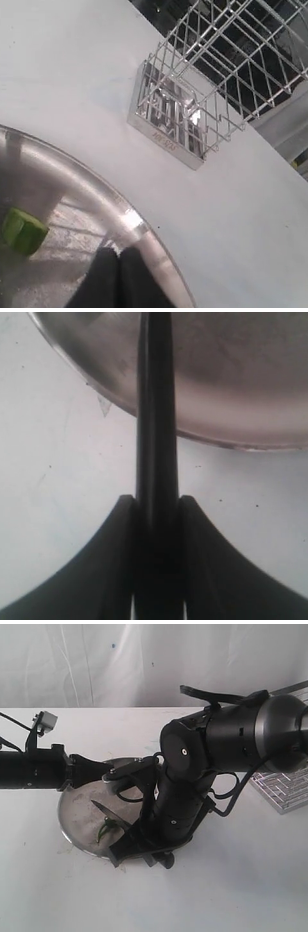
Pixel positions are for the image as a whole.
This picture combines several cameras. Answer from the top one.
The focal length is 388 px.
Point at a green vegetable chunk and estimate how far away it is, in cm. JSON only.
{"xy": [25, 231], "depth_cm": 22.4}
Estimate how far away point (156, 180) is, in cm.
37.7
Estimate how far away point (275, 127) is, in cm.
208.6
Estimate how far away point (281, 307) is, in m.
0.363
